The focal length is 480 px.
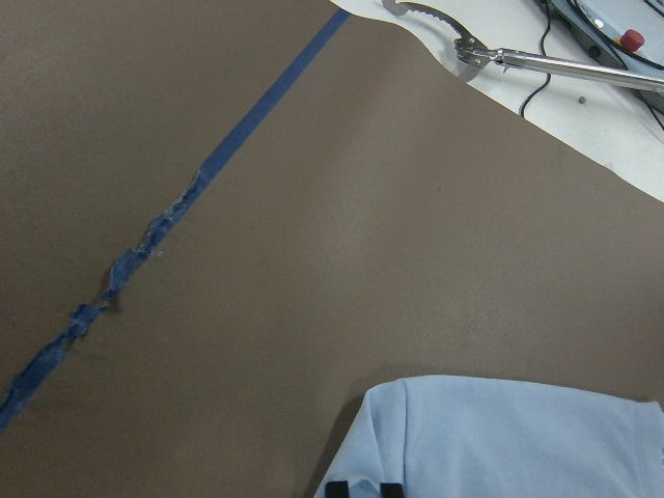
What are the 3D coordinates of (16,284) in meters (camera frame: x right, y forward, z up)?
(-0.133, 0.202, -0.014)

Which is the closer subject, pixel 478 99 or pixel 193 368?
pixel 193 368

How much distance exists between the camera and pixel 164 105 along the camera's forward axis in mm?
271

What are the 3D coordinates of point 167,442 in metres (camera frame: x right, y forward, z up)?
(-0.066, 0.192, -0.076)

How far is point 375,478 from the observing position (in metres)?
0.203

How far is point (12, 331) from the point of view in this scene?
0.193 metres

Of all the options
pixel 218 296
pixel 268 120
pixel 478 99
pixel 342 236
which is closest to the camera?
pixel 218 296

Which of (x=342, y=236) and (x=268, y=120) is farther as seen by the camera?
(x=268, y=120)

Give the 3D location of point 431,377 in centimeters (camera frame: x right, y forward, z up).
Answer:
(4.9, 24.1, -6.2)

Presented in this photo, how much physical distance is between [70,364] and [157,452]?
0.050 metres

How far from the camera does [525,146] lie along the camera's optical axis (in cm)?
35.9

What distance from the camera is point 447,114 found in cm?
34.7

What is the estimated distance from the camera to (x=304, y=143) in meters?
0.291

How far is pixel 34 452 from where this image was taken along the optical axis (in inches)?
6.94

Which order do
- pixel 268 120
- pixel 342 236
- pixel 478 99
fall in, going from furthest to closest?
1. pixel 478 99
2. pixel 268 120
3. pixel 342 236

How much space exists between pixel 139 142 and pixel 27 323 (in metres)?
0.107

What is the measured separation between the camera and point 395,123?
325mm

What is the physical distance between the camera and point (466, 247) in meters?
0.293

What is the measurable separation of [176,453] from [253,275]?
0.087m

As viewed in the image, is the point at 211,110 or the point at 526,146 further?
the point at 526,146

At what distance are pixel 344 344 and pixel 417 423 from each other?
0.164ft

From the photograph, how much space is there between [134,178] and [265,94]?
101 millimetres

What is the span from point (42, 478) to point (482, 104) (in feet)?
1.153
